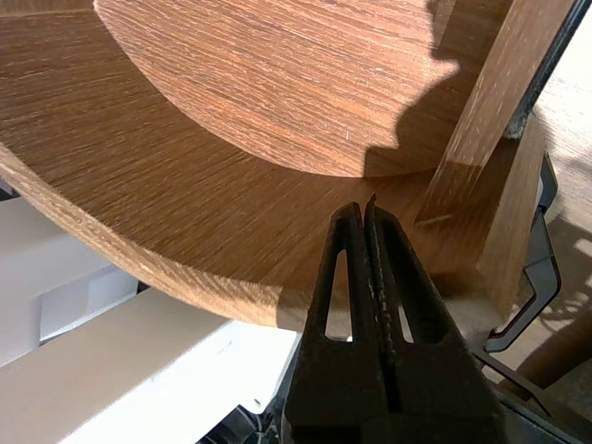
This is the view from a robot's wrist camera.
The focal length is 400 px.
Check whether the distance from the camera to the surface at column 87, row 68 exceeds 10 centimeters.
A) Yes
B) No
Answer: A
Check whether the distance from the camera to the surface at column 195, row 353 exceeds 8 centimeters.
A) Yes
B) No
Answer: A
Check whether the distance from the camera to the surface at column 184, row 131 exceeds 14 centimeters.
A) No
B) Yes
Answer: B
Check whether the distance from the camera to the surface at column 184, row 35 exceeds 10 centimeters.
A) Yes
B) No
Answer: A
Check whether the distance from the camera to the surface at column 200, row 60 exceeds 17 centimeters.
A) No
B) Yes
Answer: B
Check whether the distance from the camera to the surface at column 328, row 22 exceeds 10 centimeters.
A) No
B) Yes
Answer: B
